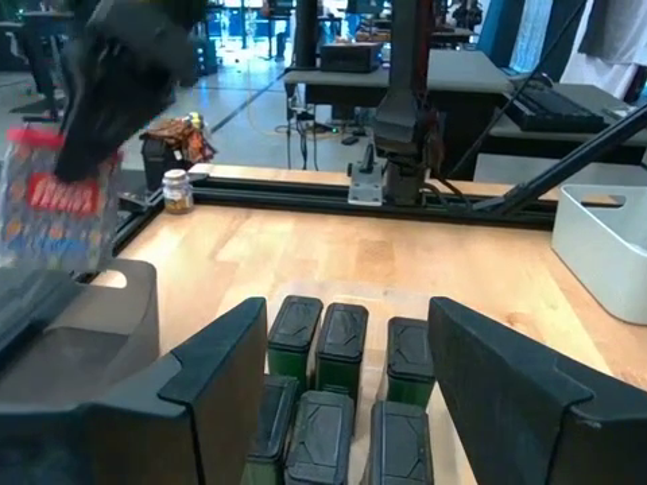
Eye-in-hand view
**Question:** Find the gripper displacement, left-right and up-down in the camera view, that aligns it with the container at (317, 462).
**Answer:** 0.2 inches left and 4.7 inches down.

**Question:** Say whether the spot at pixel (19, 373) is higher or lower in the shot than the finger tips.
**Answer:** Lower.

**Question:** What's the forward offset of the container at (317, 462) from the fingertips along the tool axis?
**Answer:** 2.7 inches.

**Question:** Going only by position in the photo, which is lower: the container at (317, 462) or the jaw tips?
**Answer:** The container at (317, 462).

